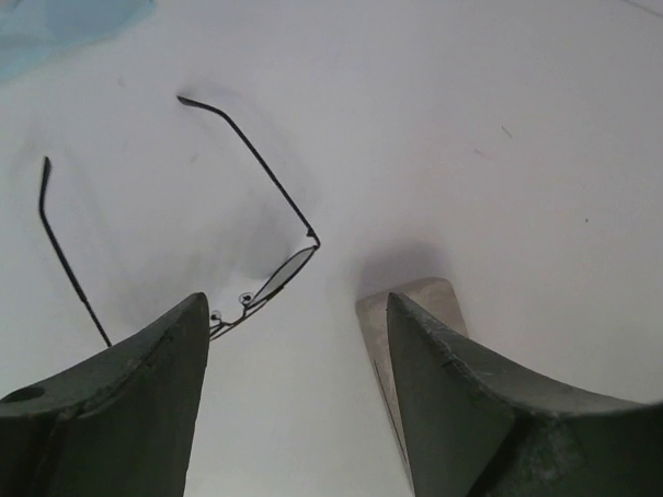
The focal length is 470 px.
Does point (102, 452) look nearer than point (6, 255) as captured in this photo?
Yes

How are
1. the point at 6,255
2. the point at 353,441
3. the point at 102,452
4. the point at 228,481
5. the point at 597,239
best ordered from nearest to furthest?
the point at 102,452, the point at 6,255, the point at 228,481, the point at 353,441, the point at 597,239

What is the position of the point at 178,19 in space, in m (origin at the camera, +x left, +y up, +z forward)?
(0.110, 0.165, 0.331)

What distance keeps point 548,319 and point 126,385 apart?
37.8 cm

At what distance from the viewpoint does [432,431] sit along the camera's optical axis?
97 mm

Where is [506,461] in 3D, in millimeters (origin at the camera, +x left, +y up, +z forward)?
(-23, -28, 63)

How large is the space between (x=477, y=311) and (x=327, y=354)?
0.406 ft

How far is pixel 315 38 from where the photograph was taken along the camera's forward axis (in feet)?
1.167

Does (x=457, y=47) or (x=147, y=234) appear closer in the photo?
(x=147, y=234)

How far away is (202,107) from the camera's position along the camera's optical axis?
1.088ft

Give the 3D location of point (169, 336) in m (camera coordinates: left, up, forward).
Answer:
(0.036, -0.019, 0.102)

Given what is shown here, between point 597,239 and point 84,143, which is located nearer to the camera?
point 84,143

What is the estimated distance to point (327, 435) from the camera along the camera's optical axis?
341 mm

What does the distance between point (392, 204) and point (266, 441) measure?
0.196 meters

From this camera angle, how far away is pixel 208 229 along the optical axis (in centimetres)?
32.8

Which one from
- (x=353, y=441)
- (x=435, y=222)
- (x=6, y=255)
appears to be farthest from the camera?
(x=435, y=222)

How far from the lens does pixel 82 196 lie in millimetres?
309

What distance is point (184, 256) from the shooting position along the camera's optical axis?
32.4 cm

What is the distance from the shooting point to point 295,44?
13.84 inches

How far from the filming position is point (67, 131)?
30.9cm

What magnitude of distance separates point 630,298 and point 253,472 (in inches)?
13.28

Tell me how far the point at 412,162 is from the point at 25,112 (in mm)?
276

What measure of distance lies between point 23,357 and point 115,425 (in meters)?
0.283
